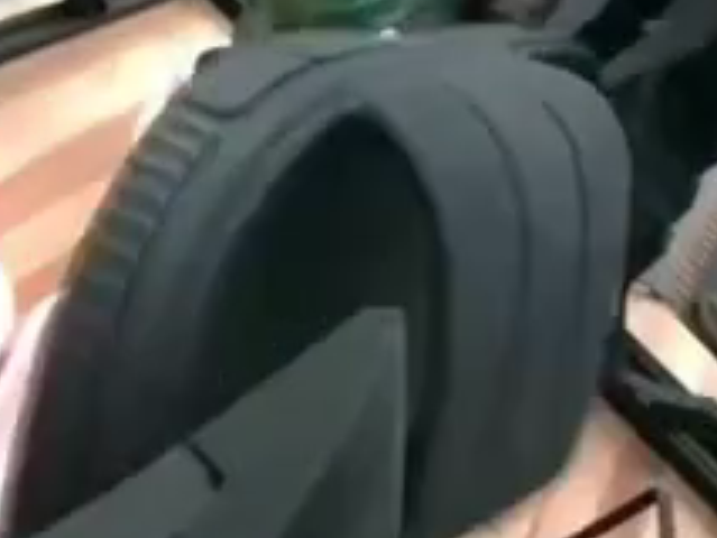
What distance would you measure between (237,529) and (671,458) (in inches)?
34.73

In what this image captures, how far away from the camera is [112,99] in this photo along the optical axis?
76.3 cm

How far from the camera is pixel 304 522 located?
0.071 m

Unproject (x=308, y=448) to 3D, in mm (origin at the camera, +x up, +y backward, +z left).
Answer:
(-12, -78, 3)

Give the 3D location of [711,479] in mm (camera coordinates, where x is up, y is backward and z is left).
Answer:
(-175, -893, -295)

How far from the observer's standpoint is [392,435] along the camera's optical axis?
0.096m

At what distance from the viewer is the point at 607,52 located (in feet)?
1.312

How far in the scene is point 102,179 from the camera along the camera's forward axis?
2.340 ft

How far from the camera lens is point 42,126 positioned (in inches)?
27.87

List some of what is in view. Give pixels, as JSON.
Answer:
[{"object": "wide black strap", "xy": [371, 290]}]

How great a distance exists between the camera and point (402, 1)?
2.168 feet

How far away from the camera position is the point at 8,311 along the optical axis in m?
0.517
